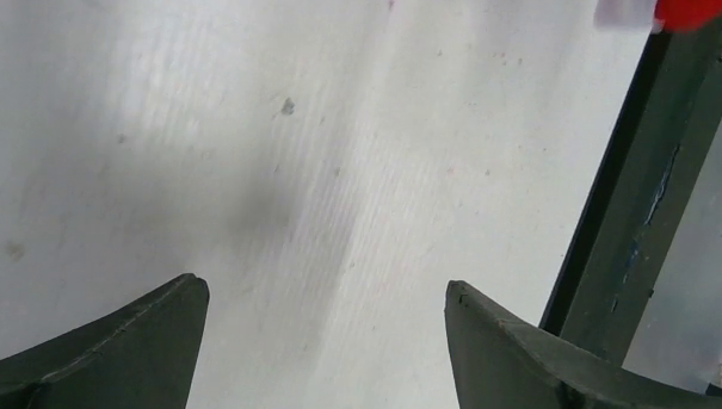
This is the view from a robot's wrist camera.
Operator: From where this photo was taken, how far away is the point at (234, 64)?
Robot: approx. 15.0 centimetres
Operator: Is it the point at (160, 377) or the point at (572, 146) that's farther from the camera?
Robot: the point at (572, 146)
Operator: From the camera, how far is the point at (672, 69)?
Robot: approx. 34.7 centimetres
